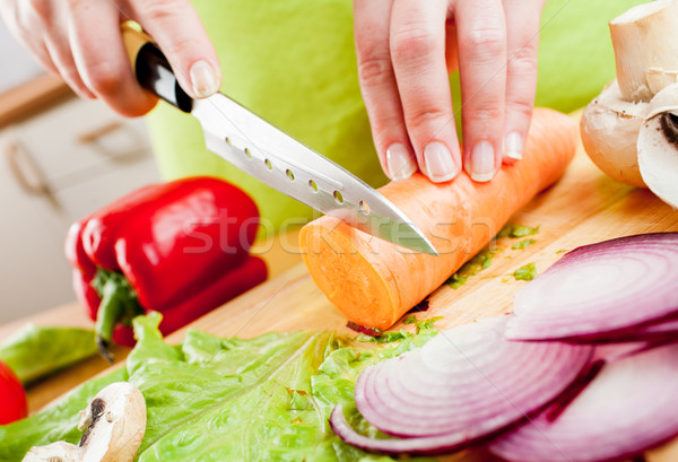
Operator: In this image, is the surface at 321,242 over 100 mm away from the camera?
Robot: yes
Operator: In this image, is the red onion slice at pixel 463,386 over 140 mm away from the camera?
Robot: yes
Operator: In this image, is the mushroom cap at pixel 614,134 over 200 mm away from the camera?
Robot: yes
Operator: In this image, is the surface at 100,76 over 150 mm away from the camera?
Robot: yes
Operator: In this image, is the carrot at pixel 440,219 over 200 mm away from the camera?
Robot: yes
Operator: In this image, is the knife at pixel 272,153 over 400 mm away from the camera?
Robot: no
